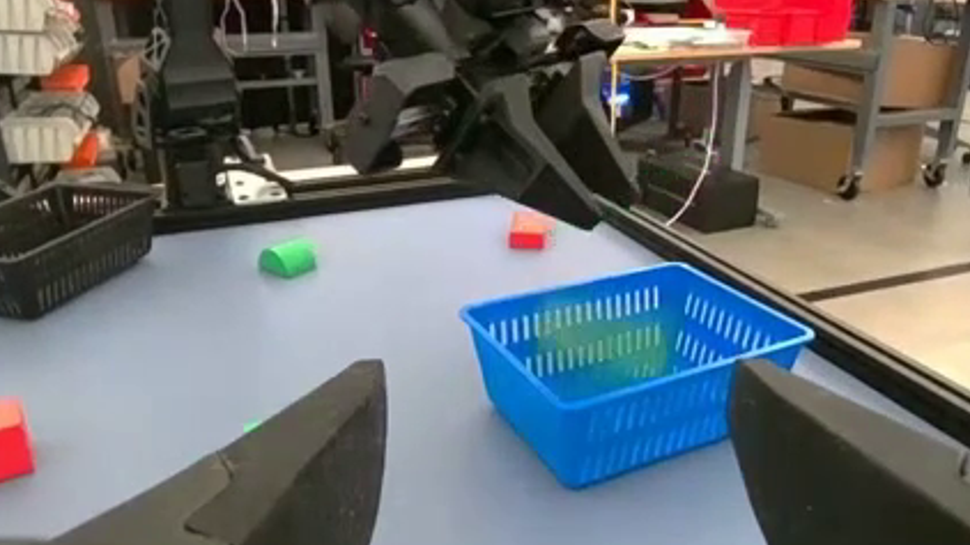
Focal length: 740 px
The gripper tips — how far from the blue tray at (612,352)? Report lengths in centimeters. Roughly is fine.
34 cm

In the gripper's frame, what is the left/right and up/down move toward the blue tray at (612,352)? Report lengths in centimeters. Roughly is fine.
right 6 cm, down 15 cm

